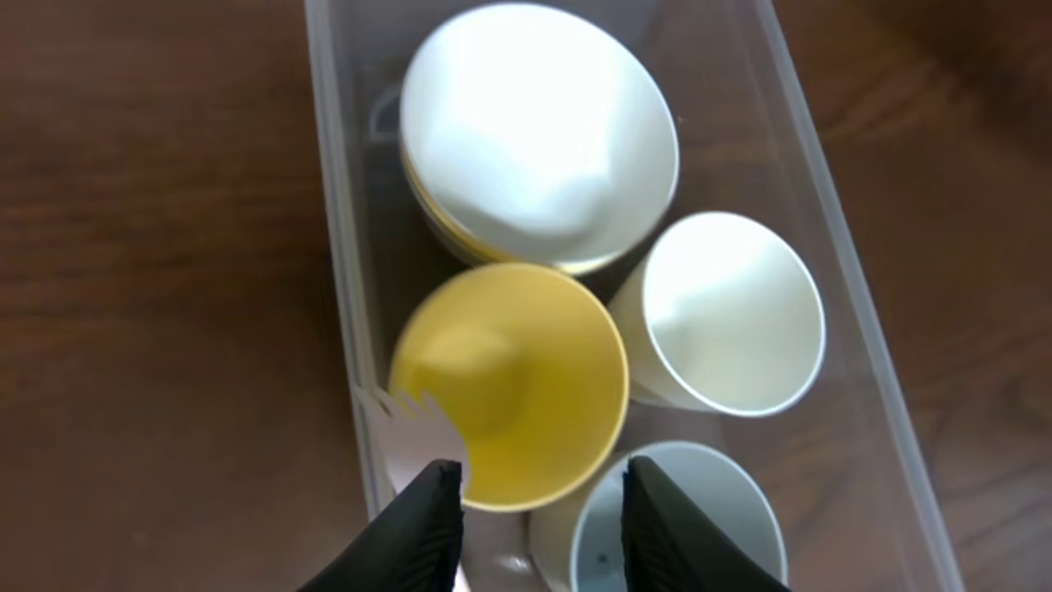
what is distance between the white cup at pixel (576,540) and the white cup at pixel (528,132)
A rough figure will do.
About 0.19 m
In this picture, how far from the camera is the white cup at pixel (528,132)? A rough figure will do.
About 0.27 m
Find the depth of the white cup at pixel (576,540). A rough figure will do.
About 0.17 m
